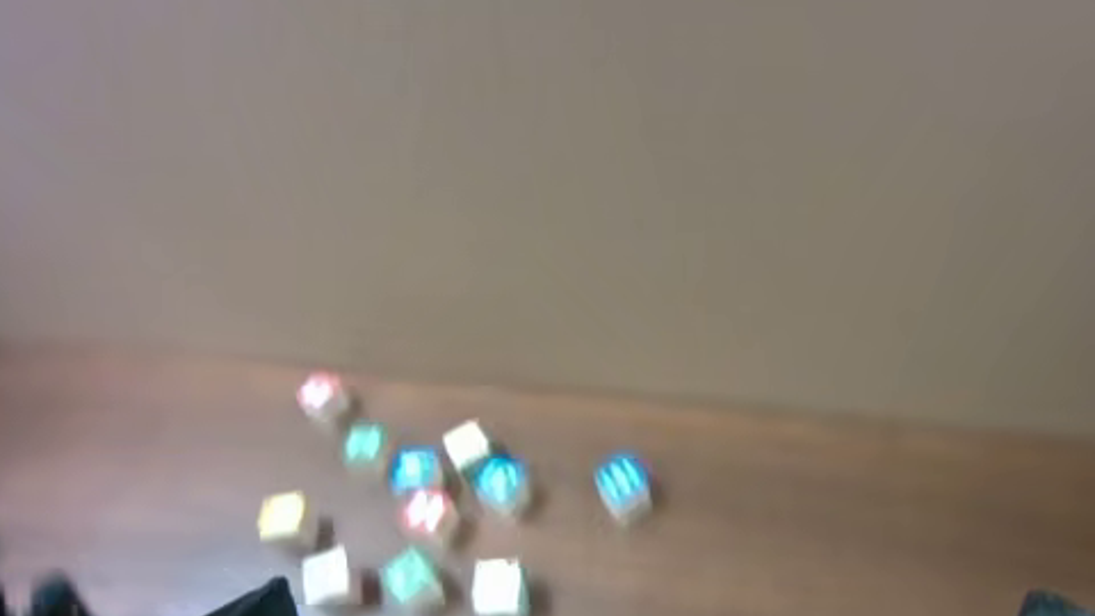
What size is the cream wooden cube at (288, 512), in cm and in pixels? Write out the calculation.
Actual span ~ 4.4 cm
Opposite edges: (288, 493), (288, 550)
Span in the image = 550 - 493 = 57 px
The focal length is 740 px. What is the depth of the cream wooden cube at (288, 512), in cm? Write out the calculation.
Distance = focal length * actual span / span in the image = 740 * 4.4 / 57 = 57.1 cm
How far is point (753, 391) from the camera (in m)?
0.631
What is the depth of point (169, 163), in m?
0.577
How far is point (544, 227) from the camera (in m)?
0.547
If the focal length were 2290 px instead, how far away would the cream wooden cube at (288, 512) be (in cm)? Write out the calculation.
Distance = focal length * actual span / span in the image = 2290 * 4.4 / 57 = 176.8 cm
